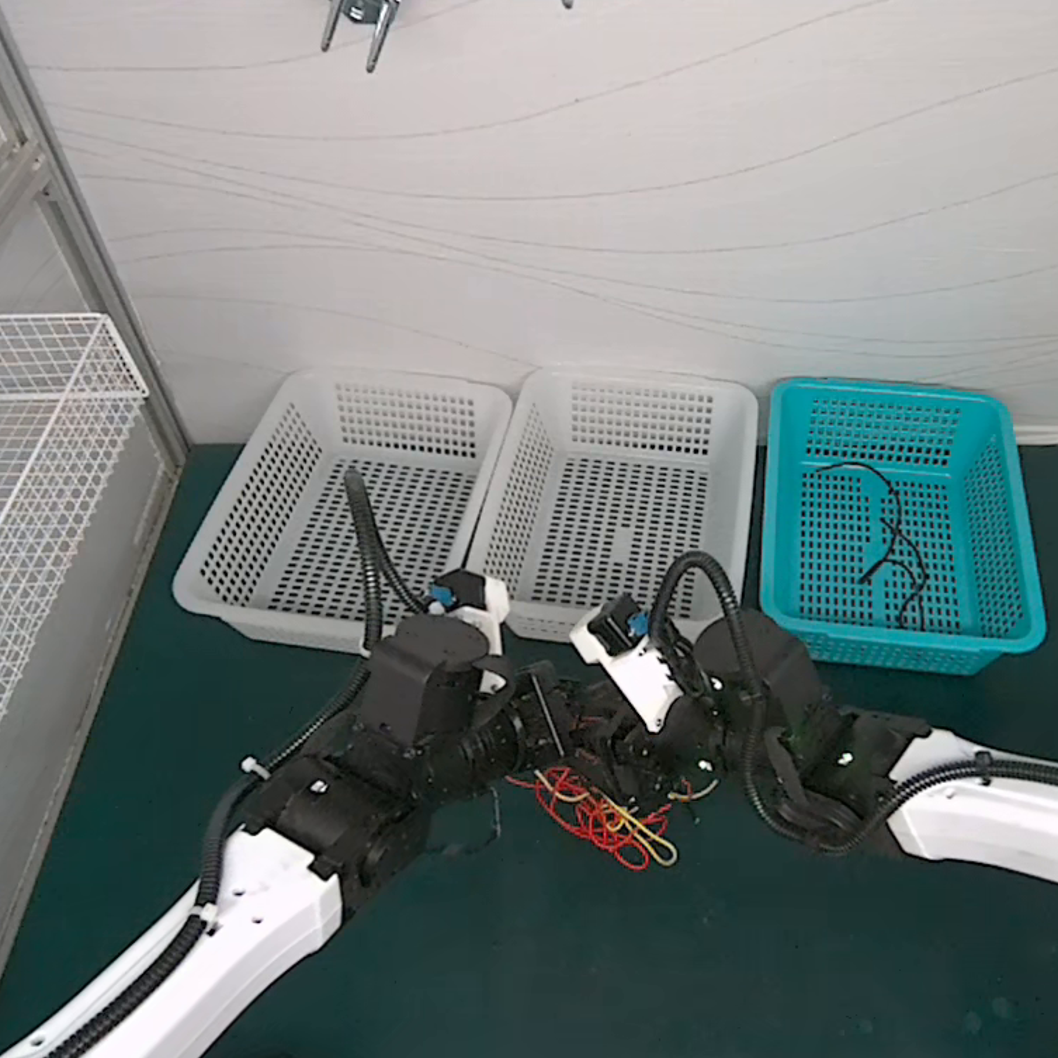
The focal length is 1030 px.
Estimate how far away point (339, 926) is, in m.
0.56
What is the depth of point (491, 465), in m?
1.08
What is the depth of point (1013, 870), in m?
0.58
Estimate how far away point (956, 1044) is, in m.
0.84
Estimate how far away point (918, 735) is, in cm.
62.7
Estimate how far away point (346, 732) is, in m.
0.60
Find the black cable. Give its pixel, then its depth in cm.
(899, 534), 115.9 cm
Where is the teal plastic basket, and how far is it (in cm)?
(901, 521), 116.6 cm
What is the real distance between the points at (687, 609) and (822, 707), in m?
0.43
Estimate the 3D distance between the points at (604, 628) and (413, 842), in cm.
19.4
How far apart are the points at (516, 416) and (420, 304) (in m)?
0.16
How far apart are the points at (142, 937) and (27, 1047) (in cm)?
6.2
